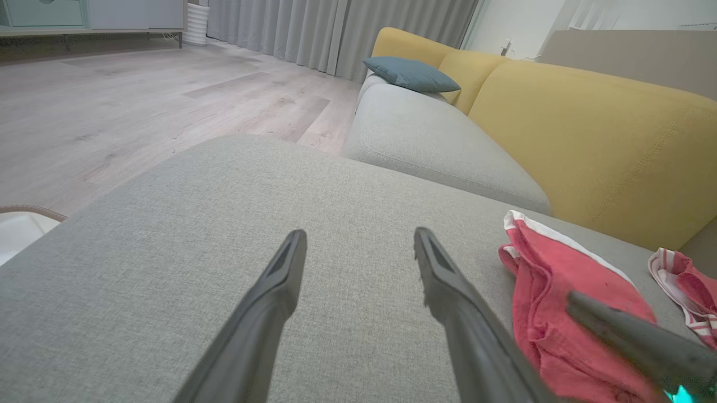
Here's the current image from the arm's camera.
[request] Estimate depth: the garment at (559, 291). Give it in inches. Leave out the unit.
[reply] 9
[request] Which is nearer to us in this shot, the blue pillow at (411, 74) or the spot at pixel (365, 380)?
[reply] spot at pixel (365, 380)
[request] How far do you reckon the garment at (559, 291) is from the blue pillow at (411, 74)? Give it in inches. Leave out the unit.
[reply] 65
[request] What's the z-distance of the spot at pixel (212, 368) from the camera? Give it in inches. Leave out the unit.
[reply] 2
